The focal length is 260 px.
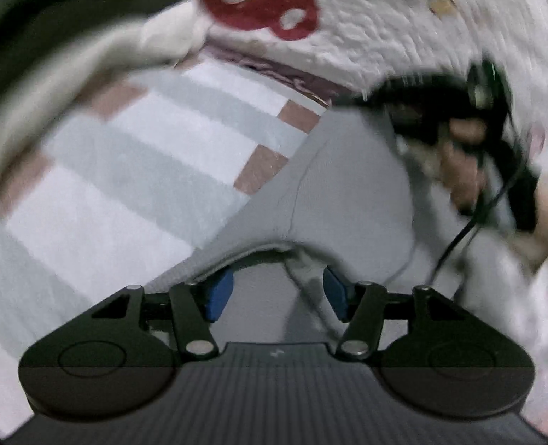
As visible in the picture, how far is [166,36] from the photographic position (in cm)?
23.3

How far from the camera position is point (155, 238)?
153 mm

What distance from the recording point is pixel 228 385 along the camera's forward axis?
0.050 metres

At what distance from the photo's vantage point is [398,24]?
0.864ft

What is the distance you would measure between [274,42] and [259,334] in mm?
381

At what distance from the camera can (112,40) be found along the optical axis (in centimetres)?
16.5

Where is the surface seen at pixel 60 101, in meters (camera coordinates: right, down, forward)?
(-0.174, -0.095, 0.144)

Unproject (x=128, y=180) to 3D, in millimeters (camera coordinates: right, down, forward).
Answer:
(-104, -29, 167)

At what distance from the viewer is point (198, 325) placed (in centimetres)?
7.3

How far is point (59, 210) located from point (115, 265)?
5.8 cm

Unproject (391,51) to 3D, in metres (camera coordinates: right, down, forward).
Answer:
(0.170, -0.245, 0.296)

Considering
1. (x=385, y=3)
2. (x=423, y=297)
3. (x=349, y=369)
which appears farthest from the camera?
(x=385, y=3)

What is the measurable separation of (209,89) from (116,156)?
15.3 centimetres

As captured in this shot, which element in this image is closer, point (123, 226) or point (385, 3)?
point (123, 226)

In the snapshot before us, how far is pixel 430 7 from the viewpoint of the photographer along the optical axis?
8.88 inches

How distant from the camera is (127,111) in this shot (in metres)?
0.202

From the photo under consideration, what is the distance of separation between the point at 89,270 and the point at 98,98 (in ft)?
0.585

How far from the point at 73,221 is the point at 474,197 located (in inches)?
11.83

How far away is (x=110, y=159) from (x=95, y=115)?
0.063 m

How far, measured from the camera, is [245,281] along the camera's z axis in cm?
15.1

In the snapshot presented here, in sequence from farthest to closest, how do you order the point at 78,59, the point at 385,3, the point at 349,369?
the point at 385,3 → the point at 78,59 → the point at 349,369

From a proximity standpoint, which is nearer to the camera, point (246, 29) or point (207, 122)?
point (207, 122)
